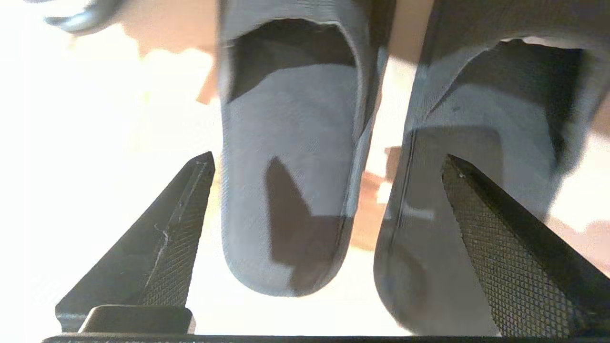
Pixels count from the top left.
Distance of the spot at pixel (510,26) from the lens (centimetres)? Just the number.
17.2
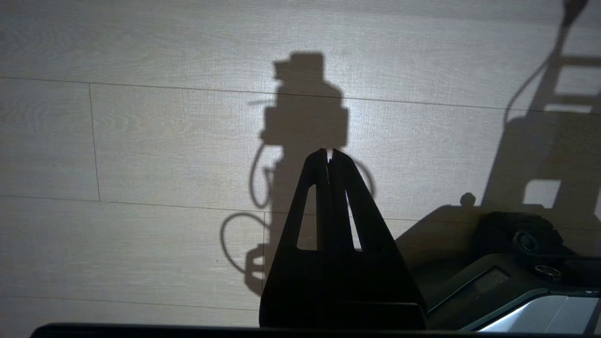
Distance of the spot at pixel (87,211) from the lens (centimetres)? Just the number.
53.2
